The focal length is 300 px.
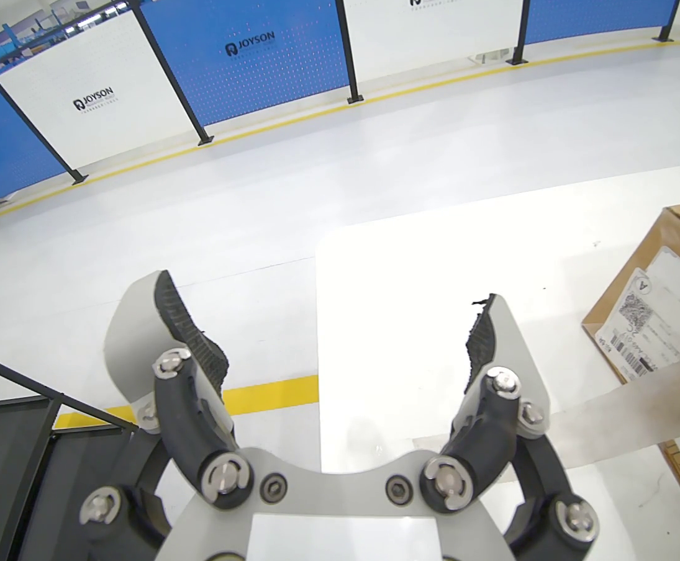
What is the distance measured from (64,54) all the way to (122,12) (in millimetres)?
589

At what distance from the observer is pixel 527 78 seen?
7.471 ft

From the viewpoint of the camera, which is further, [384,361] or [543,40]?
[543,40]

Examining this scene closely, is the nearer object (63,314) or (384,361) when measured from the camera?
(384,361)

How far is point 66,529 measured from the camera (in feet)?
2.515

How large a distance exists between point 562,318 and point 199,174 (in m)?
2.465

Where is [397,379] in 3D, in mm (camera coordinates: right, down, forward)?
(69, 119, 359)

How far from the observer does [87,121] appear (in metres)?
2.423

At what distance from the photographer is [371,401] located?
0.347 meters

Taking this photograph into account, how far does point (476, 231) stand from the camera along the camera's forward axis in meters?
0.483

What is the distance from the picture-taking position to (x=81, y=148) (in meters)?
2.558

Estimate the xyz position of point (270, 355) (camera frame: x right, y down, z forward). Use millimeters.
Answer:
(-268, 288, 1137)

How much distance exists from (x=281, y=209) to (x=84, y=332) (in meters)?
1.197

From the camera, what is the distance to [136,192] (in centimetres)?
226.5

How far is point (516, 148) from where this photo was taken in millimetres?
1703

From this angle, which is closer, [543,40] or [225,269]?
[225,269]

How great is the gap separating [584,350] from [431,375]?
0.633ft
